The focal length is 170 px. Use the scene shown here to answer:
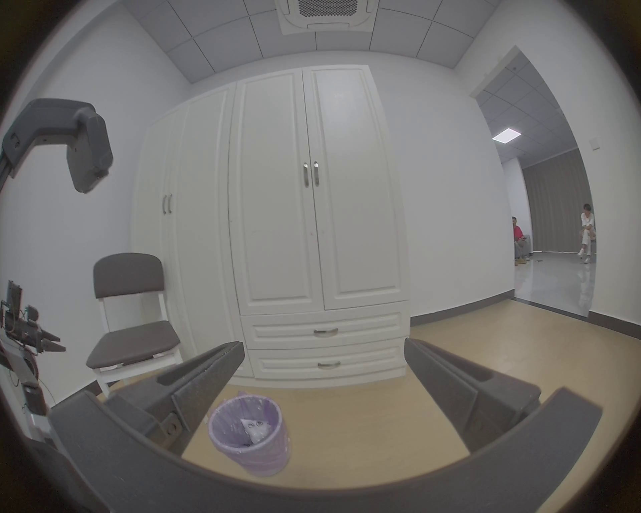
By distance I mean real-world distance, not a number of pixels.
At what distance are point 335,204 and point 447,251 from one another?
1149mm

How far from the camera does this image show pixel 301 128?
70.2 cm

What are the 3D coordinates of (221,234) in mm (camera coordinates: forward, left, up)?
(733, 461, 103)

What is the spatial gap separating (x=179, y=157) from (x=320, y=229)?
0.91 metres

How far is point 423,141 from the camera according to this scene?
120.8cm

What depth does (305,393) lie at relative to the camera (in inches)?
28.98

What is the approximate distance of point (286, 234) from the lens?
729 mm

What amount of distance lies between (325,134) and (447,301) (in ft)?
5.09

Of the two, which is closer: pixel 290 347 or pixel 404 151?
pixel 290 347

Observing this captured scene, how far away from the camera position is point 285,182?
71.8 cm

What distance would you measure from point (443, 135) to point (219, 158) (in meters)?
1.84

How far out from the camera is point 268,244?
0.73 meters

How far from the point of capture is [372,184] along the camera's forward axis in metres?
0.71

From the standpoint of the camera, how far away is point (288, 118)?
27.58 inches

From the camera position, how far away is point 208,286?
0.74 metres

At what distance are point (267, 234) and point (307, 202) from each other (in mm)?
224

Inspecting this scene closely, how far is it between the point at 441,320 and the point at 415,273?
0.53 meters

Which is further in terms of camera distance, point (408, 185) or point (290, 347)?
point (408, 185)

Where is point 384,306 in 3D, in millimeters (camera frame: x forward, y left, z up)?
(732, -286, -221)

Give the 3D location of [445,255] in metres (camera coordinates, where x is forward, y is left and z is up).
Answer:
(1.257, -1.041, 0.007)

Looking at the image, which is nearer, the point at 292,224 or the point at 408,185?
the point at 292,224
